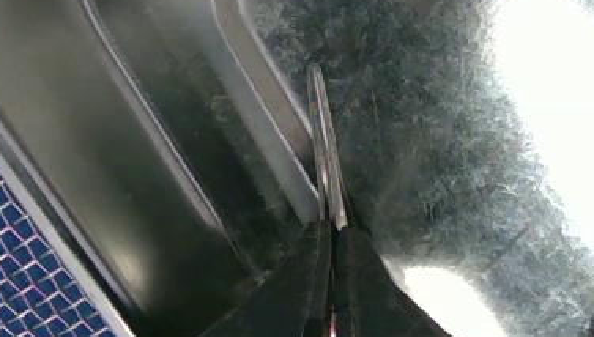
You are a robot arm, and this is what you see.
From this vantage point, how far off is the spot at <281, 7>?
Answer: 0.15 meters.
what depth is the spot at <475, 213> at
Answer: 0.15 meters.
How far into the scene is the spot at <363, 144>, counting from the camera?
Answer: 0.15 meters.
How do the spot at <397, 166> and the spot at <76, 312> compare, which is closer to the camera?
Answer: The spot at <397, 166>.
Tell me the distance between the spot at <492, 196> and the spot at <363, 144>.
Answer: 0.03 meters.
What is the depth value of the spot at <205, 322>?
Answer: 0.14 meters.
